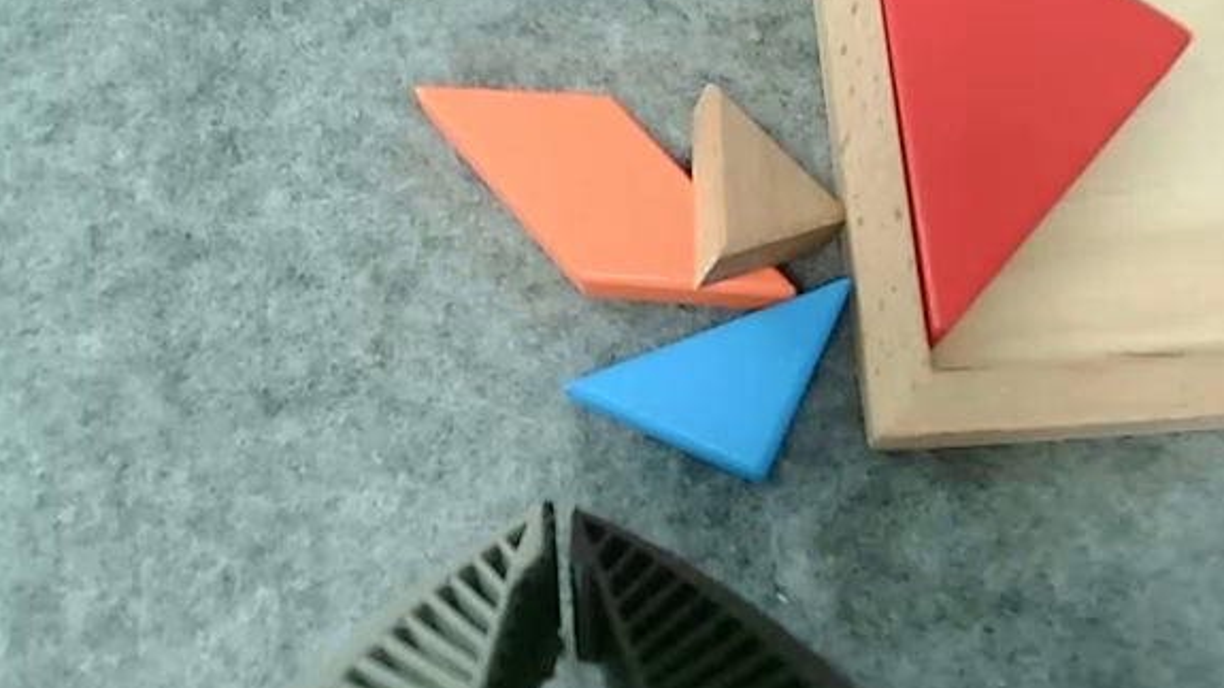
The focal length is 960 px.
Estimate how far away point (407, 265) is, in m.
0.168
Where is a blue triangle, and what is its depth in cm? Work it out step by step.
Pixel: (718, 395)
Edge pixels: (705, 330), (760, 478)
Span in pixels = sqrt((760 - 705)^2 + (478 - 330)^2) = 158 px
True span ≈ 2.4 cm
Distance = focal length * true span / span in pixels = 960 * 2.4 / 158 = 14.6 cm
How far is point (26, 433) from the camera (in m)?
0.166
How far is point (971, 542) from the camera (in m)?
0.147
